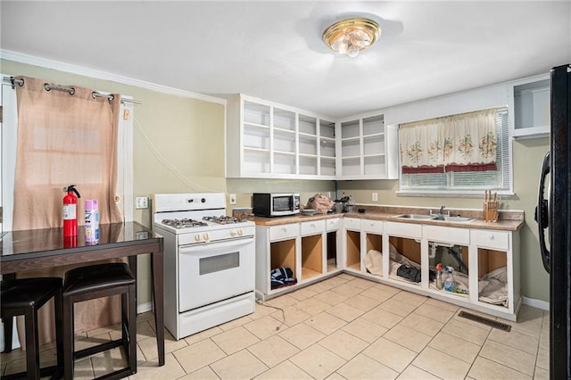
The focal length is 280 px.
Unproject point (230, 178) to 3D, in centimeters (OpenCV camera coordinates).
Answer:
(-68, -14, 345)

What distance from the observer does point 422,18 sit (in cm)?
176

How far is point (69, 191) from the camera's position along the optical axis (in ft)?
6.97

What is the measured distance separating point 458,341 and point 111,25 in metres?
3.42

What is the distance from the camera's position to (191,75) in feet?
8.62

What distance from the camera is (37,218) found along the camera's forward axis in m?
2.23

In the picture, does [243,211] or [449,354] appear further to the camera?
[243,211]

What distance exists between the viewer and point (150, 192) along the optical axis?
285 centimetres

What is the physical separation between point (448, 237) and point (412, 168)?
3.78ft

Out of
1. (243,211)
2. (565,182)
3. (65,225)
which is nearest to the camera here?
(565,182)

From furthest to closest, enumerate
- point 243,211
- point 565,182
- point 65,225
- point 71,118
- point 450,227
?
point 243,211 > point 450,227 > point 71,118 > point 65,225 > point 565,182

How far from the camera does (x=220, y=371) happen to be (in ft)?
6.19

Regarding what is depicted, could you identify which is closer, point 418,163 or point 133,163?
point 133,163

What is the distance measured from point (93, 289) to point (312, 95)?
2760mm

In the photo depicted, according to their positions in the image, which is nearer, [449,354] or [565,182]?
[565,182]

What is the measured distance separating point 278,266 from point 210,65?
7.81 ft

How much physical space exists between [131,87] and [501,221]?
156 inches

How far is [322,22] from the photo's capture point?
1.81 metres

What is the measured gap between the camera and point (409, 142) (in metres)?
3.75

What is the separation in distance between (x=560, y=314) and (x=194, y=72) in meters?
2.86

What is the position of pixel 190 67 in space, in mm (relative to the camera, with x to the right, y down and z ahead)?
(-837, -1080, 2449)

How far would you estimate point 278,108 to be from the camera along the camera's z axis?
3.60 meters

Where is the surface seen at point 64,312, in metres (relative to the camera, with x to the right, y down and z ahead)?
(-1.31, 0.73, 1.65)
